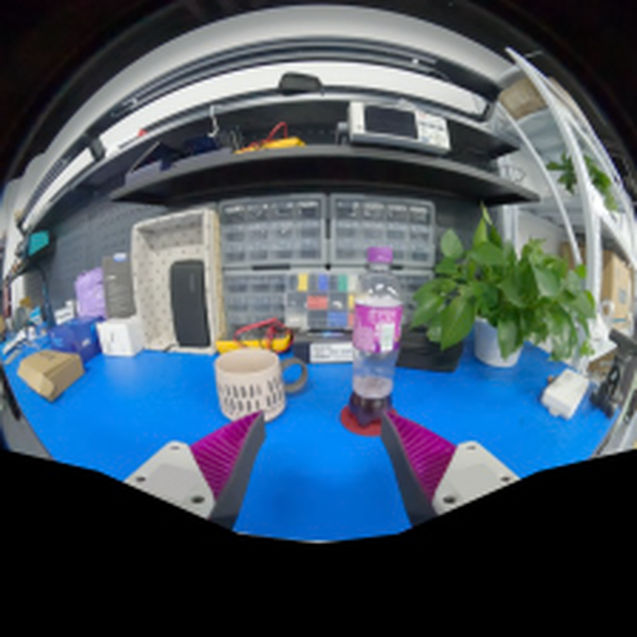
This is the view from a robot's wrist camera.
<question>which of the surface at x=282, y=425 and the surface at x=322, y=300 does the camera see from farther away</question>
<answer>the surface at x=322, y=300</answer>
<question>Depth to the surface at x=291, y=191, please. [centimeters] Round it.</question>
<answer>~71 cm</answer>
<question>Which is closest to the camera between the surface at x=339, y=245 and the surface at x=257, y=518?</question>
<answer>the surface at x=257, y=518</answer>
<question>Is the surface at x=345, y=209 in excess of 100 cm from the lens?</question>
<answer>no</answer>
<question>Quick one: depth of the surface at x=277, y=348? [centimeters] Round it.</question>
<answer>~56 cm</answer>
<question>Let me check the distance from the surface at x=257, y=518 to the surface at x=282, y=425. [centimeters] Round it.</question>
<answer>~16 cm</answer>
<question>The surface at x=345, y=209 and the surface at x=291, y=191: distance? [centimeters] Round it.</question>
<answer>~24 cm</answer>
